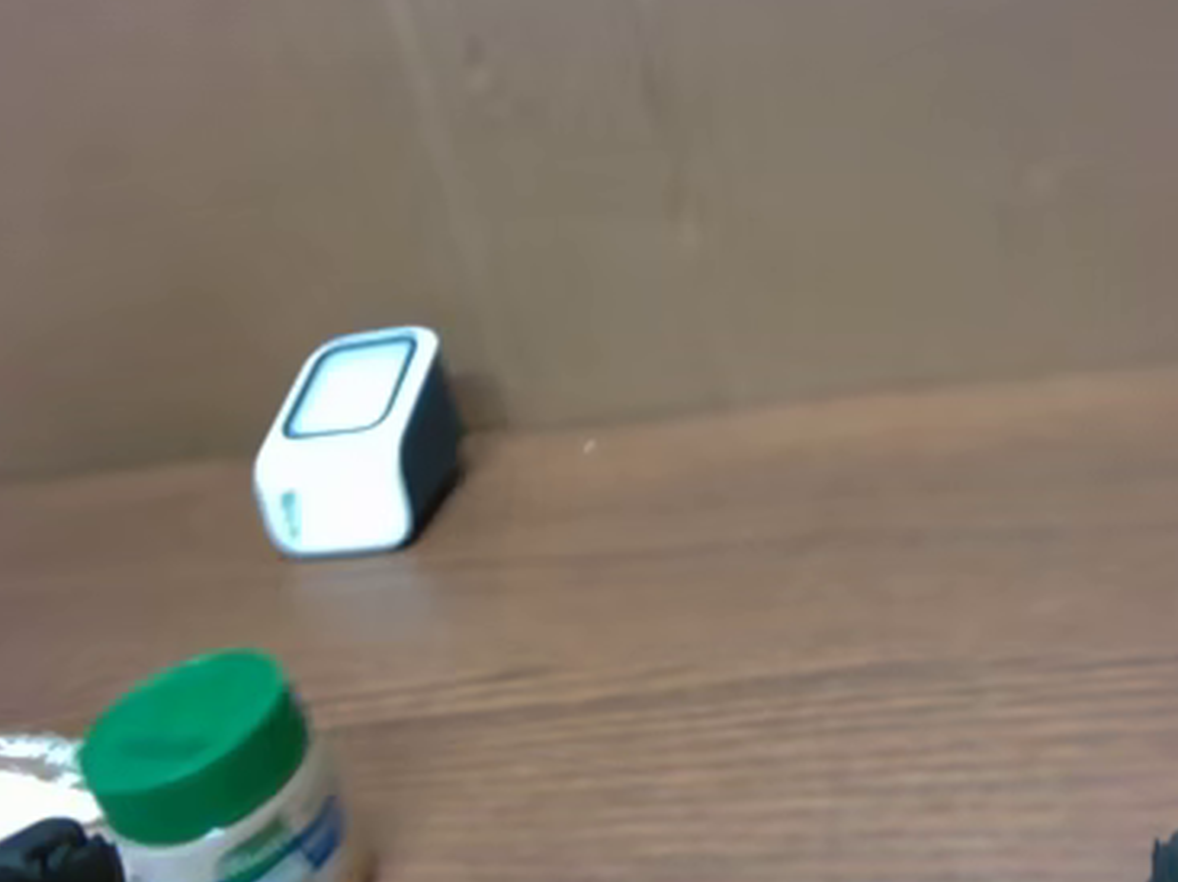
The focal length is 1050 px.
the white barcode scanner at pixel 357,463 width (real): 11cm
